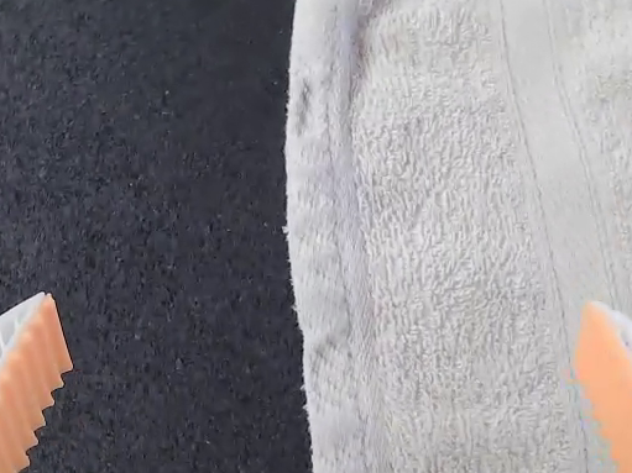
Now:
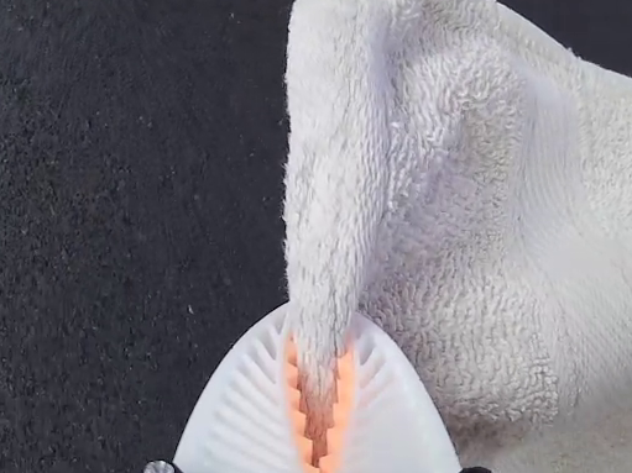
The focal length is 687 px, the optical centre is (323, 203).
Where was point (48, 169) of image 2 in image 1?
[165, 273]
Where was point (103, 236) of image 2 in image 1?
[222, 347]
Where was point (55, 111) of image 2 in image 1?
[173, 211]
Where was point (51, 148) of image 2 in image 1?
[169, 251]
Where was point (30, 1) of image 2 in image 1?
[146, 87]
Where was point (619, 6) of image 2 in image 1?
out of view
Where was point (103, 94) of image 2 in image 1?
[225, 196]
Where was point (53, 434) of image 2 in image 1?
out of view
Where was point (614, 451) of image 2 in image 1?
out of view
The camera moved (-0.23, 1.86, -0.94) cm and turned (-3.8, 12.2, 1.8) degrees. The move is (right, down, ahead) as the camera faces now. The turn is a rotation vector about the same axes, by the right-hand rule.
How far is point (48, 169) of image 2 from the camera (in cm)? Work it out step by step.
Same point in image 1: (165, 273)
Lens distortion: too large to triangulate
Depth ≈ 17.7 cm
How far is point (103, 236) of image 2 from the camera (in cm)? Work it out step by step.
Same point in image 1: (222, 347)
Lens distortion: too large to triangulate
Depth ≈ 17.4 cm
